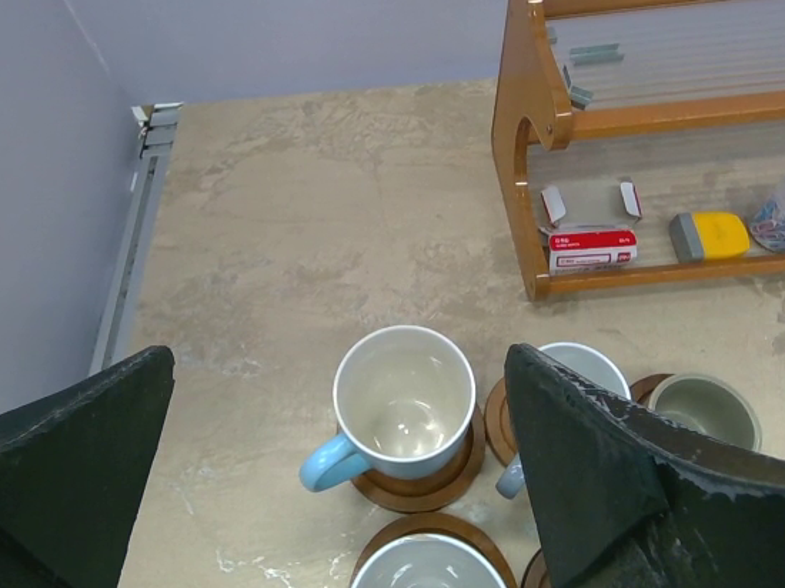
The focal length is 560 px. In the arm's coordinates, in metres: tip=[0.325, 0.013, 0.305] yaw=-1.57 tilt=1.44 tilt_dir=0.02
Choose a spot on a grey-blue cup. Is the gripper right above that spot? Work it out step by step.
Grey-blue cup: pixel (575, 356)
Spot straight below the gripper: (396, 531)
Offset right in the image ≈ 0.120 m
Offset up in the image ≈ 0.085 m
Image right, in the arm's axes = (cos(yaw), sin(yaw)) = (cos(-1.57), sin(-1.57)) = (0.001, -1.000)
Image up, in the arm's axes = (-sin(yaw), cos(yaw)) = (1.000, 0.001)
Move = offset right × image right + offset up × image up = 0.120 × (0.001, -1.000) + 0.085 × (1.000, 0.001) = (0.085, -0.120) m
New position = tip + move = (0.325, 0.013) + (0.085, -0.120) = (0.410, -0.107) m
Length of the move = √(0.085² + (-0.120)²) = 0.147 m
Lined up (within 0.02 m)? 0.147 ≥ 0.02, so no
